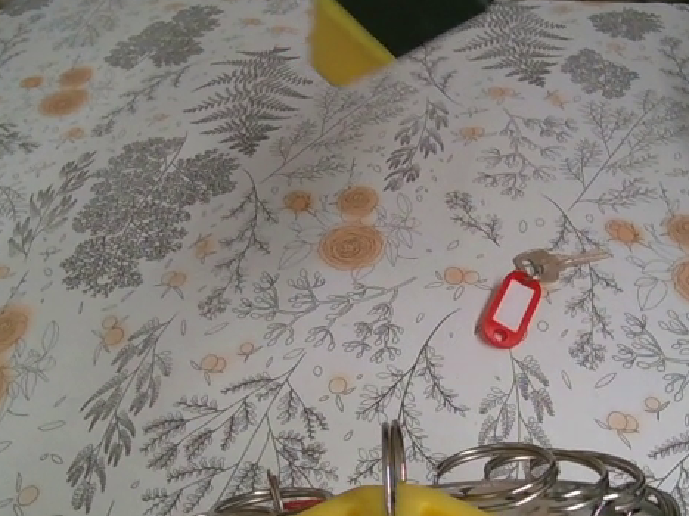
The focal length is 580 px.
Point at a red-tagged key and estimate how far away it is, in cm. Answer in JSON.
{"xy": [509, 307], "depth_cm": 30.5}
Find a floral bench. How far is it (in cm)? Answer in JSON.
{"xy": [124, 243], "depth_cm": 36.1}
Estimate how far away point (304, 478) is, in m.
0.256
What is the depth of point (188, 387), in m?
0.291
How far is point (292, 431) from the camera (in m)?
0.271
